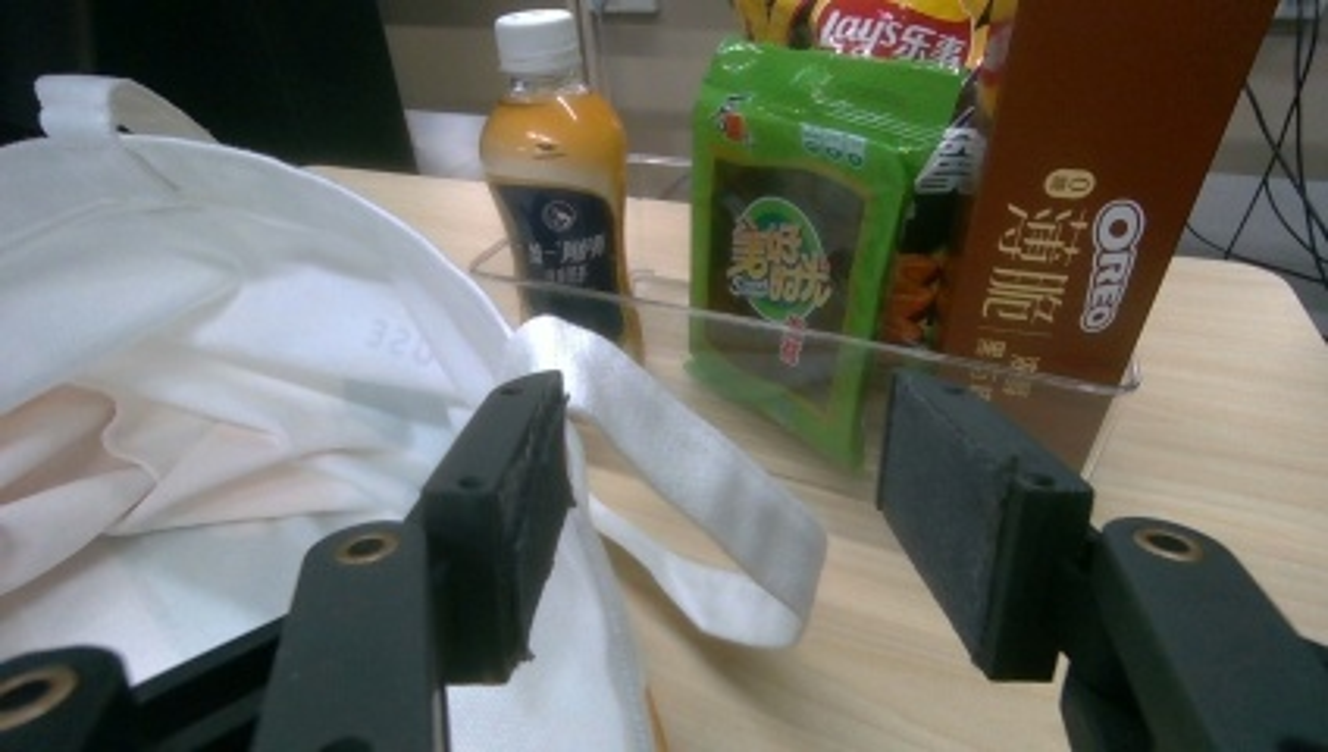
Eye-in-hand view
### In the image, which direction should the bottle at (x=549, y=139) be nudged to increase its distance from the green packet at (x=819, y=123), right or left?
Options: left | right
left

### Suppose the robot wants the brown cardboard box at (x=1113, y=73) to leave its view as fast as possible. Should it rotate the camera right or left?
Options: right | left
left

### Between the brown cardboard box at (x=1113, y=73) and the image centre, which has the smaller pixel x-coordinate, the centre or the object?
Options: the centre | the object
the centre

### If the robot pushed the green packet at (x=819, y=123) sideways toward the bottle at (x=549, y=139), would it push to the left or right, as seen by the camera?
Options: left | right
left

